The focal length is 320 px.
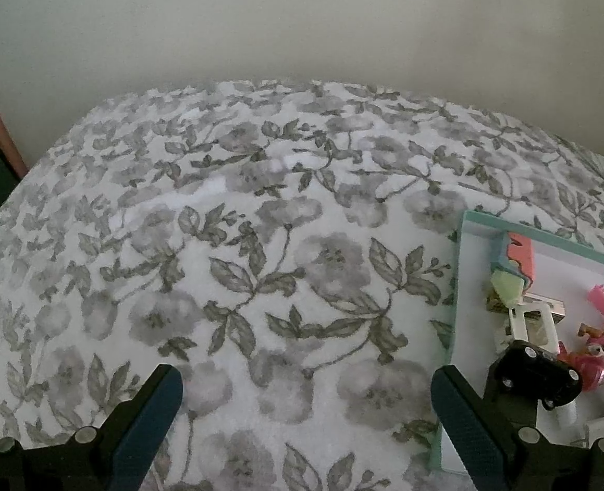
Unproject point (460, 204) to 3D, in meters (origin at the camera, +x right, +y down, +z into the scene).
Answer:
(0.171, -0.048, 0.318)

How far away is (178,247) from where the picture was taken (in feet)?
1.049

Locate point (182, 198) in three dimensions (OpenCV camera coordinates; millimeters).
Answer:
(-139, -57, 356)

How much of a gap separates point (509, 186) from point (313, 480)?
381 millimetres

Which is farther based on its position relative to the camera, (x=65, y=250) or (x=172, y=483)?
(x=65, y=250)

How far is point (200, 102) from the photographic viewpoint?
1.735ft

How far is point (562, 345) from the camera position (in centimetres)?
19.6

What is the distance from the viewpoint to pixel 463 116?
1.443 ft

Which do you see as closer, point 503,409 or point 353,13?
point 503,409

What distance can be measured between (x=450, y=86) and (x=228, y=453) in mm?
626

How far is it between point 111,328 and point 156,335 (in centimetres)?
5.6

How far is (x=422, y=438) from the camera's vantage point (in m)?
0.192

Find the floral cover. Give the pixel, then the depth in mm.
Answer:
[254,285], 285 mm

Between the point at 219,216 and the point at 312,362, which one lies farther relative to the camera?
the point at 219,216

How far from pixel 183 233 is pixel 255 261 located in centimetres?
9.3

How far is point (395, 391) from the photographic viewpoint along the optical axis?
0.712 ft

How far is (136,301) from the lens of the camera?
0.934ft

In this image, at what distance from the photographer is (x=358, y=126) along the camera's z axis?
16.75 inches
